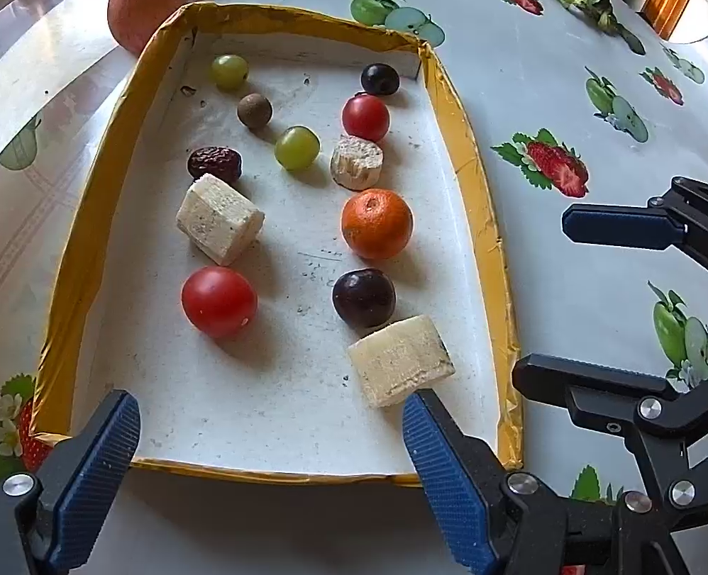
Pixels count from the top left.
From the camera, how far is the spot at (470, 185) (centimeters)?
roughly 23.4 cm

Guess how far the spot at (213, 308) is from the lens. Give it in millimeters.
roughly 171 mm

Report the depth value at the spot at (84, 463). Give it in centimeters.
roughly 7.3 cm

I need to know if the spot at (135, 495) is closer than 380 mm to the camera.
yes

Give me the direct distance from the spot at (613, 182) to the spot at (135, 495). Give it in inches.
roughly 16.0 in

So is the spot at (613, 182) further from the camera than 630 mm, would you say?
no

